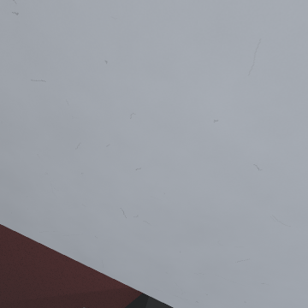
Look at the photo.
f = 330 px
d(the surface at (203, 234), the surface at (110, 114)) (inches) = 4.5
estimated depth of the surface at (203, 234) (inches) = 9.5
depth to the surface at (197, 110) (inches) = 6.6
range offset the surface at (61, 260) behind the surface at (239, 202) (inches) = 69.0
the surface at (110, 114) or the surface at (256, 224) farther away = surface at (256, 224)
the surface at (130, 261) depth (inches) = 12.0
